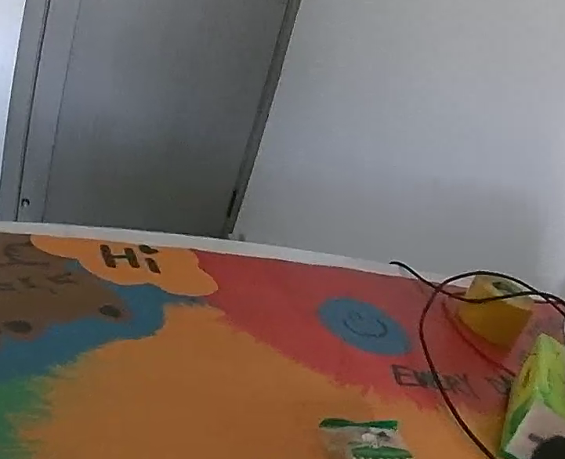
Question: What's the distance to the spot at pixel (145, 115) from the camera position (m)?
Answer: 1.93 meters

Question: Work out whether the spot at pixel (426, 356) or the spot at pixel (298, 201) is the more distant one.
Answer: the spot at pixel (298, 201)

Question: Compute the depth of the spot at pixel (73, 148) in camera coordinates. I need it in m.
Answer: 1.88 meters

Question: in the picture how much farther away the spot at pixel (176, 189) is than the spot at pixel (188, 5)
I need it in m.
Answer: 0.29 meters

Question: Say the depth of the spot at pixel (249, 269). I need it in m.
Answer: 0.56 meters

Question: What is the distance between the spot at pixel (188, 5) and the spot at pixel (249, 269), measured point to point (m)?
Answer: 1.51 meters

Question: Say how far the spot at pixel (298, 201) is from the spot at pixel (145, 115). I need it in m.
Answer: 0.60 meters

